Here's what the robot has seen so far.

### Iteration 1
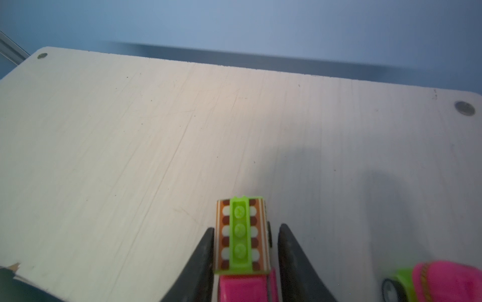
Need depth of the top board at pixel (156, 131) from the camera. 5.9 in.
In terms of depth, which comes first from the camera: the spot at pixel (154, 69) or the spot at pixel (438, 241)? The spot at pixel (438, 241).
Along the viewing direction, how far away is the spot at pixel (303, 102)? 5.9 in.

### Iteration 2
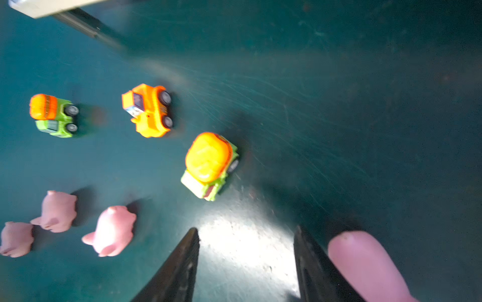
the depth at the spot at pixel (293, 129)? 4.9 in.
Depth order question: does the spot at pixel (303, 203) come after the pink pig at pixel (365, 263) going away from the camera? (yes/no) Yes.
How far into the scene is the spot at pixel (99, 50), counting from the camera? 8.8 in.
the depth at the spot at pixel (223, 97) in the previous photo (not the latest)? 6.3 in.
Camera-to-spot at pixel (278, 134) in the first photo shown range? 5.4 in.
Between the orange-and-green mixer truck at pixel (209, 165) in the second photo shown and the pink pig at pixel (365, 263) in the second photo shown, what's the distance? 3.9 in.
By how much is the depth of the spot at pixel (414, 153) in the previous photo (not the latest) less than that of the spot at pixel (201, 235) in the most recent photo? 1.2 in.
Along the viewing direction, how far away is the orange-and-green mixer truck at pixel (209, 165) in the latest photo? 4.4 in.
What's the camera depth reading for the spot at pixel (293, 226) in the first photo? 4.1 in.
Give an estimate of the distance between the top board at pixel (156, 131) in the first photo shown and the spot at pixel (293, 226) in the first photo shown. 5.1 in.
